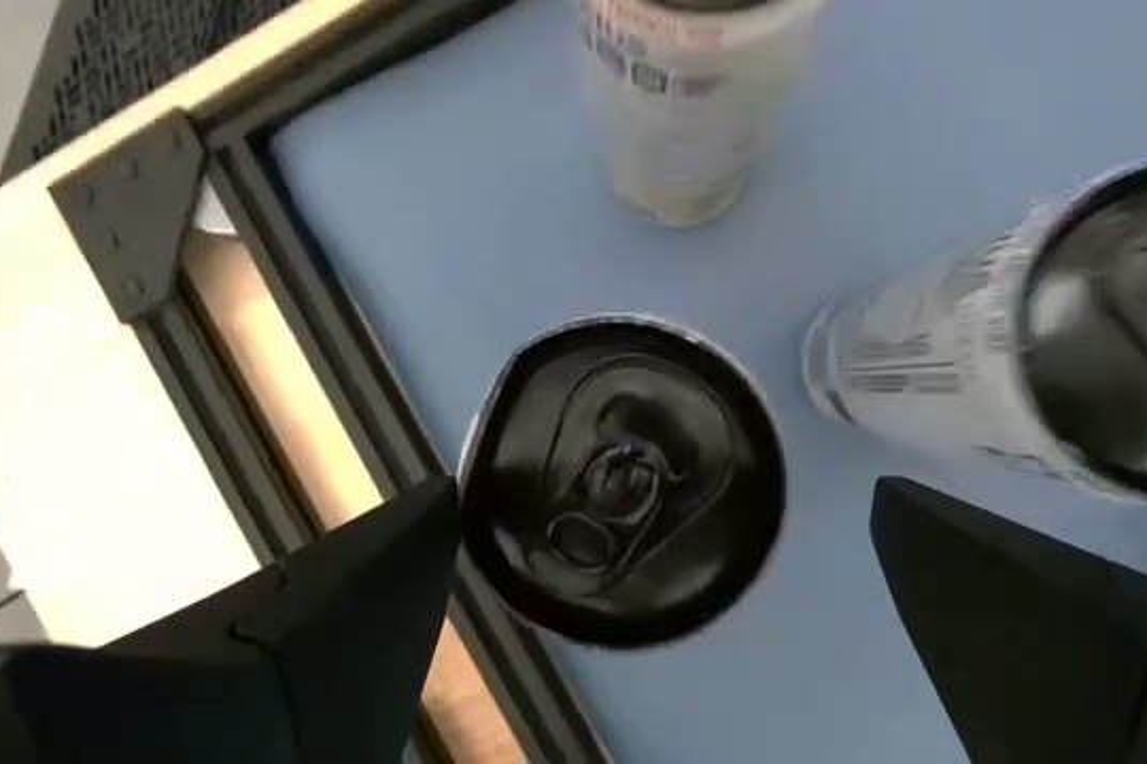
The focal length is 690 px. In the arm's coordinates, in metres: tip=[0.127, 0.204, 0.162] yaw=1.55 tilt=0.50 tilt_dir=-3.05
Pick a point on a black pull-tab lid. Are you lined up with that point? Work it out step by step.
Black pull-tab lid: at (623, 470)
Going straight down, the gripper lands at: (666, 506)
Offset right in the picture: about -0.007 m
Offset up in the picture: about 0.005 m
Picture right, in the arm's axes = (cos(yaw), sin(yaw)) = (cos(1.55), sin(1.55)) = (0.021, 1.000)
Picture up, in the arm's axes = (-sin(yaw), cos(yaw)) = (-1.000, 0.021)
Move = offset right * picture right + offset up * picture up = -0.007 * (0.021, 1.000) + 0.005 * (-1.000, 0.021) = (-0.005, -0.007) m
Target = tip + move = (0.127, 0.204) + (-0.005, -0.007) = (0.122, 0.197) m
Length of the move = sqrt((-0.005)^2 + (-0.007)^2) = 0.009 m
Lined up (within 0.02 m)? 0.009 < 0.02, so yes
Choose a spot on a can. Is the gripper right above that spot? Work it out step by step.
Can: at (1067, 351)
Going straight down, the gripper lands at: (666, 506)
Offset right in the picture: about 0.063 m
Offset up in the picture: about 0.023 m
Picture right, in the arm's axes = (cos(yaw), sin(yaw)) = (cos(1.55), sin(1.55)) = (0.021, 1.000)
Picture up, in the arm's axes = (-sin(yaw), cos(yaw)) = (-1.000, 0.021)
Move = offset right * picture right + offset up * picture up = 0.063 * (0.021, 1.000) + 0.023 * (-1.000, 0.021) = (-0.022, 0.063) m
Target = tip + move = (0.127, 0.204) + (-0.022, 0.063) = (0.105, 0.267) m
Length of the move = sqrt((-0.022)^2 + 0.063^2) = 0.067 m
Lined up (within 0.02 m)? 0.067 >= 0.02, so no
